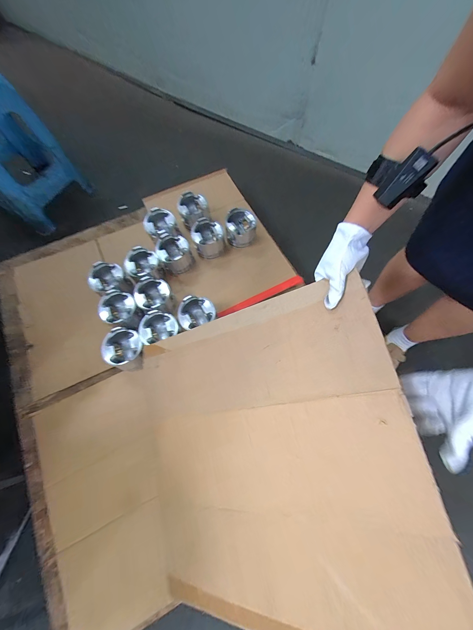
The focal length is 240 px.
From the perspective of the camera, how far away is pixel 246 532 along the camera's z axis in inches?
18.02

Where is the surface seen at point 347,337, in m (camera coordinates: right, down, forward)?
(0.183, 0.037, 0.391)

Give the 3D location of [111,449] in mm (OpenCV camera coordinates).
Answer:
(-351, 378, 670)

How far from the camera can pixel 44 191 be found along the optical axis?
3.418 ft

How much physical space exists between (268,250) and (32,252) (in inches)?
35.82

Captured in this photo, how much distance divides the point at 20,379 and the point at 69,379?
0.154 metres

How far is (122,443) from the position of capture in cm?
67.2

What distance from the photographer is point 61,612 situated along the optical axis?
0.568 m

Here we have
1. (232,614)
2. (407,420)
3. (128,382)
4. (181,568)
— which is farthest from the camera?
(128,382)

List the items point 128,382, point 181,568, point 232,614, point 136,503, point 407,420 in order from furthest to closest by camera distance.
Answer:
point 128,382 > point 136,503 > point 181,568 > point 232,614 > point 407,420

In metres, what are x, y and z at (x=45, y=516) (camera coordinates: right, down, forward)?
(-0.499, 0.528, 0.624)

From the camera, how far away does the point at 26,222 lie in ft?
3.612

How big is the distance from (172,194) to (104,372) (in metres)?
0.790

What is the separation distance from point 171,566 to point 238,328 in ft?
1.936

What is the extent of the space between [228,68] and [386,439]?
3.810 ft

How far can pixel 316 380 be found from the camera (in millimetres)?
409

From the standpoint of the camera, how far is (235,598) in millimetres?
461

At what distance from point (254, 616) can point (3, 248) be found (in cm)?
158.9

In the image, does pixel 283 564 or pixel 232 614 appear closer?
pixel 283 564

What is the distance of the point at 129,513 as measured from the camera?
0.614m

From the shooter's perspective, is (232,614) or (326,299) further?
(232,614)

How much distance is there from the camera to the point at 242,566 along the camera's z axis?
0.456 m

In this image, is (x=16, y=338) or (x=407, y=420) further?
(x=16, y=338)
